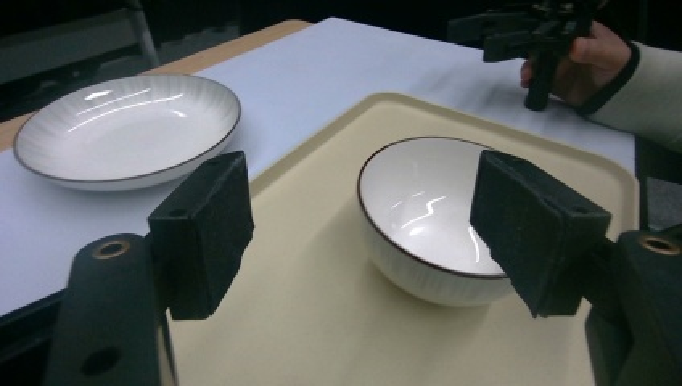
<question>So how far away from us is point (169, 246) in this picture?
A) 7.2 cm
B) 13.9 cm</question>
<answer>A) 7.2 cm</answer>
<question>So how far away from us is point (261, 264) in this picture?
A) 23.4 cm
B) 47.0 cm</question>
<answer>A) 23.4 cm</answer>
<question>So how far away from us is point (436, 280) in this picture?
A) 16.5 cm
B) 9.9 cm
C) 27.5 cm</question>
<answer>A) 16.5 cm</answer>
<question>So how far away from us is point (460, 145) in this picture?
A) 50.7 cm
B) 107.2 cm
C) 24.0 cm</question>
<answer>C) 24.0 cm</answer>
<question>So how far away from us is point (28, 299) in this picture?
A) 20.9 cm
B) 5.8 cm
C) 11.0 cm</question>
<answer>A) 20.9 cm</answer>
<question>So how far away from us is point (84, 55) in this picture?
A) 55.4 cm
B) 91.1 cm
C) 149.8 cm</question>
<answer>C) 149.8 cm</answer>
